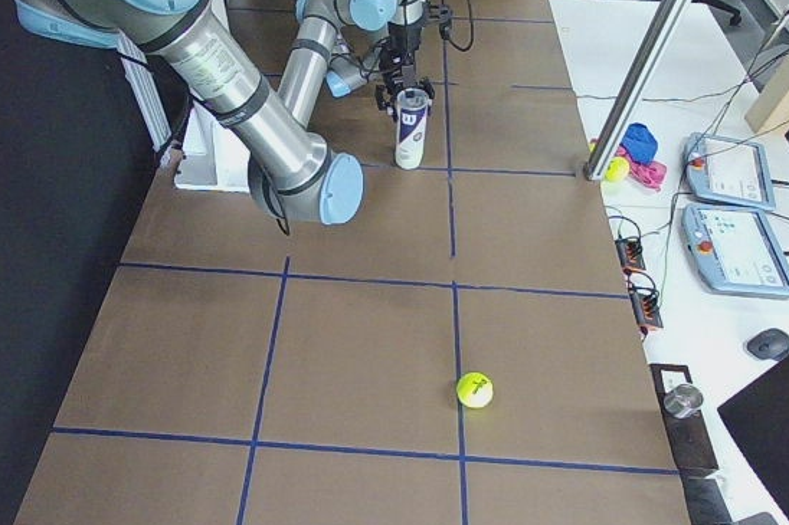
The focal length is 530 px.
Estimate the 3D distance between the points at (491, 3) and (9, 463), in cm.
208.3
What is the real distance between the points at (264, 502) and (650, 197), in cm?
134.8
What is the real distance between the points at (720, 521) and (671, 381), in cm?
27.5
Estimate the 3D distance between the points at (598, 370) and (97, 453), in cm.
101.3
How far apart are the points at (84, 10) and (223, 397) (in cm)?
70.4
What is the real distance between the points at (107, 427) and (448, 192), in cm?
98.0
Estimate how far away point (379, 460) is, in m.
1.004
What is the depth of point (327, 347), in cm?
114.1
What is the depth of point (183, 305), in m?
1.204
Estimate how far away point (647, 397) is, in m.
1.077
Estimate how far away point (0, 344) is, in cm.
99.3
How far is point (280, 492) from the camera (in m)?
0.972
